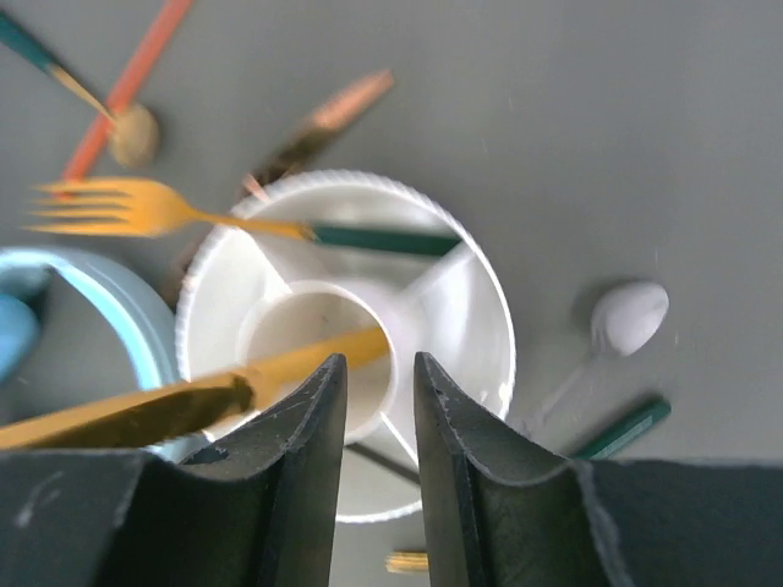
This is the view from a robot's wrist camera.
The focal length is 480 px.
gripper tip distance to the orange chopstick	0.29m.
